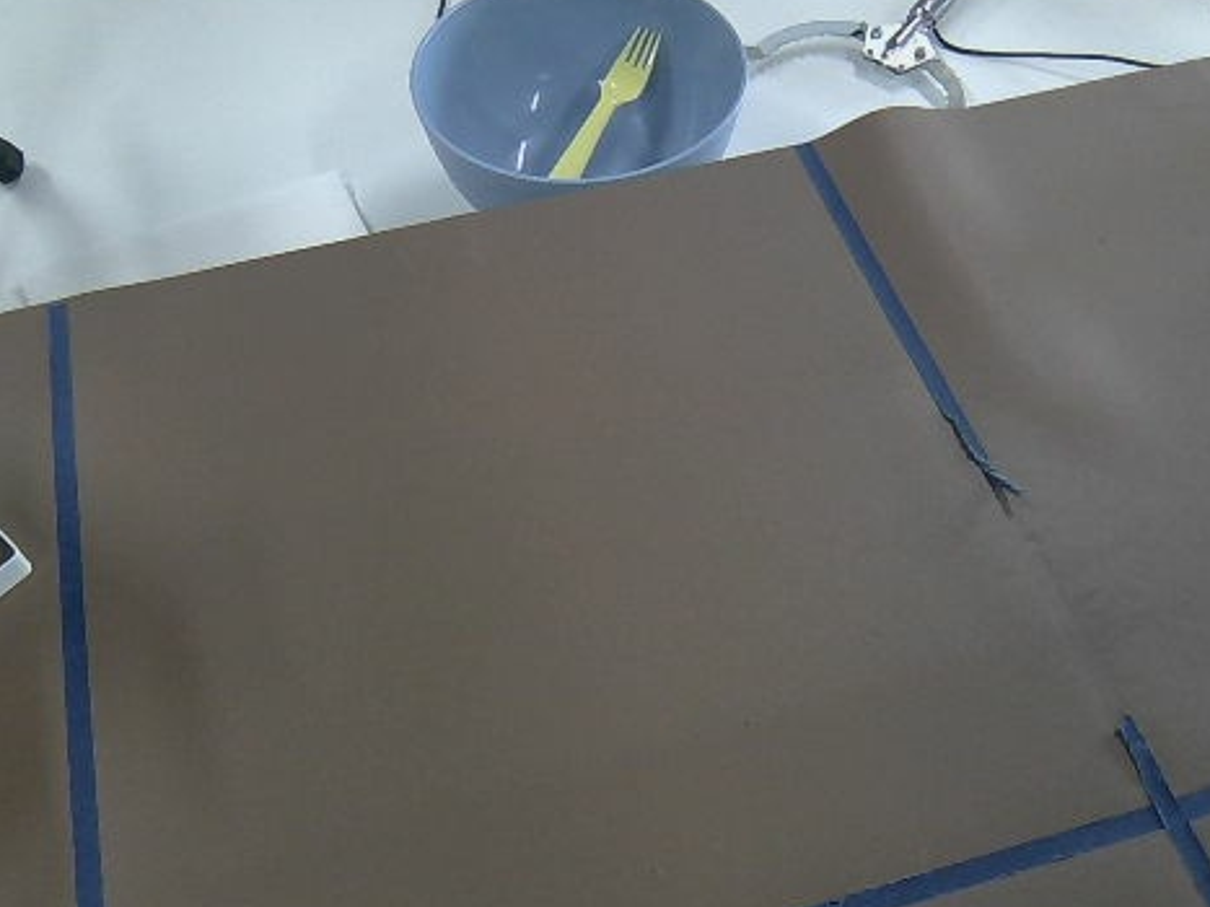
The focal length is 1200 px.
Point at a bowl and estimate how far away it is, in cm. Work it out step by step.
Location: (509, 66)
Endpoints: (417, 110), (739, 43)
Span in the image = sqrt((739 - 417)^2 + (110 - 43)^2) = 329 px
Physical span: about 19.4 cm
Depth = focal length * physical span / span in the image = 1200 * 19.4 / 329 = 70.8 cm
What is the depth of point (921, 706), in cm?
48.2
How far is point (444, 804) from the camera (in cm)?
46.4
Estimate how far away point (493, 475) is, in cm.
54.3
